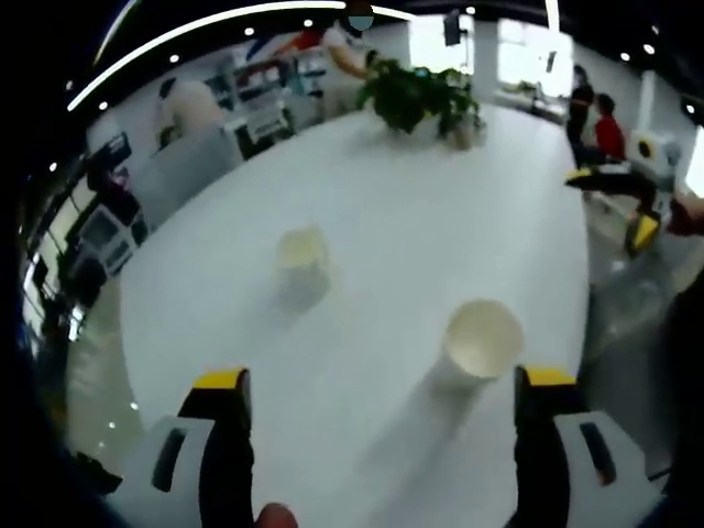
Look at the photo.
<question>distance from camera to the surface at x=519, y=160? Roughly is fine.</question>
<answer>Roughly 0.62 m.</answer>
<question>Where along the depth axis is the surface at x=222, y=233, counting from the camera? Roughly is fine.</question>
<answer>Roughly 0.49 m from the viewpoint.</answer>
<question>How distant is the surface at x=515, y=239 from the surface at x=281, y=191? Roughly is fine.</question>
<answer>Close to 0.58 m.</answer>
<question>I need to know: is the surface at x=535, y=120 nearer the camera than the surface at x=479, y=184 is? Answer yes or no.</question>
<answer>no</answer>
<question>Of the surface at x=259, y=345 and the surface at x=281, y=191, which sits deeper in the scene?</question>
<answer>The surface at x=281, y=191 sits farther back.</answer>
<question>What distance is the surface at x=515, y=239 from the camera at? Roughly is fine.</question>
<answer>I'd say 0.38 m.</answer>
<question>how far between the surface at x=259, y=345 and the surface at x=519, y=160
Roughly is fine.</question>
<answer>Approximately 0.88 m.</answer>
